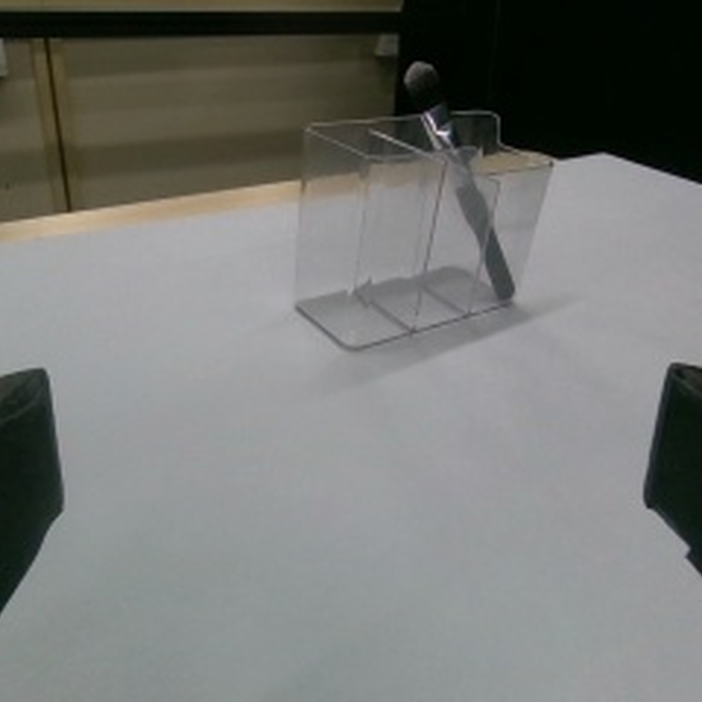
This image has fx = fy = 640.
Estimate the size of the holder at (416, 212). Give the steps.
Actual size: about 13.1 cm
Opposite edges: (299, 229), (533, 229)
Size in pixels = 533 - 299 = 234 px
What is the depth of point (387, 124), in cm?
33.9
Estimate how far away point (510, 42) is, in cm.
124.8
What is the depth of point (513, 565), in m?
0.218
